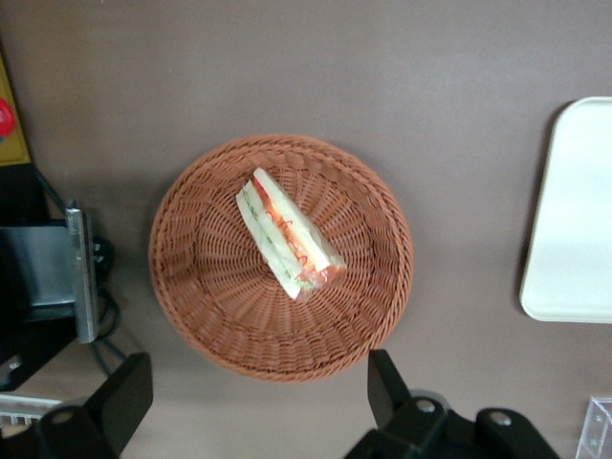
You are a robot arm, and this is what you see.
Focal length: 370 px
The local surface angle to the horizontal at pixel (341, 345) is 59 deg.
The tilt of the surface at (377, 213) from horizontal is 64 deg.
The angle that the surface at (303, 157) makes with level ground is 63 deg.
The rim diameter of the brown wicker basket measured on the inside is 11 inches.
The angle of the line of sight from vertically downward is 16 deg.
